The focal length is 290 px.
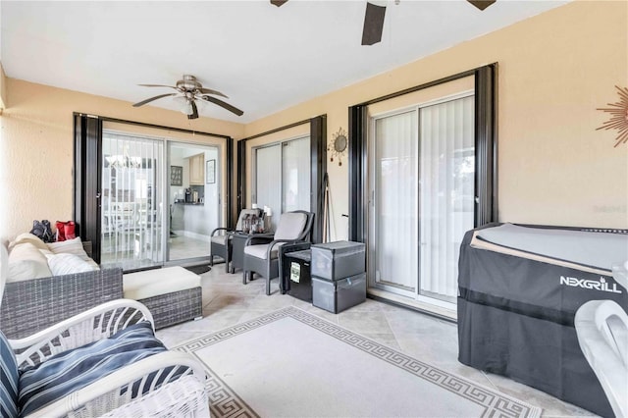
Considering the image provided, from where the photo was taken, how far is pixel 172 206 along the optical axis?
23.0ft

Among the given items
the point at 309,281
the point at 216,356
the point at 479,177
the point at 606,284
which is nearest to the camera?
the point at 606,284

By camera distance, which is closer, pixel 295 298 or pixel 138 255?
pixel 295 298

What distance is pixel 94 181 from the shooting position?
396cm

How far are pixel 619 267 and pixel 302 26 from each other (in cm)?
252

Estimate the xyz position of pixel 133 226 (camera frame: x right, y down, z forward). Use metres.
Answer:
(-2.79, 0.27, 4.51)

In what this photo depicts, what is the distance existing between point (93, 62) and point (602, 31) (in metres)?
4.45

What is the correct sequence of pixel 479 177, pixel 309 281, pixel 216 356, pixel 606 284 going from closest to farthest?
pixel 606 284
pixel 216 356
pixel 479 177
pixel 309 281

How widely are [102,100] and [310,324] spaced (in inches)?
162

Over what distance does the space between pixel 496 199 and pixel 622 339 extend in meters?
1.91

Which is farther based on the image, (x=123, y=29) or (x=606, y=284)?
(x=123, y=29)

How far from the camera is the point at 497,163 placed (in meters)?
2.45

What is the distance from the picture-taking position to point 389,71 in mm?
3268

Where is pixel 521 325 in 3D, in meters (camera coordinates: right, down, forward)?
(1.24, 0.70, 1.74)

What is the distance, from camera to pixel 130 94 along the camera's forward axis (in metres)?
4.00

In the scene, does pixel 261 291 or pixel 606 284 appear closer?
pixel 606 284

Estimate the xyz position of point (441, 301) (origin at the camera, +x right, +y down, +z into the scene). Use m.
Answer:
(1.30, 0.95, 2.97)

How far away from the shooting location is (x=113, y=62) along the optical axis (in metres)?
3.05

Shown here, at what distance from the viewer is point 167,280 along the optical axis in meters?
2.71

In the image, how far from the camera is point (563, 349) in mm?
1600

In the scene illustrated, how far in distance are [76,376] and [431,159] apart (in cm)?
312

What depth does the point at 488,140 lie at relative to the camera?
2459 mm

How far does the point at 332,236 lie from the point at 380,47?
2.25 m
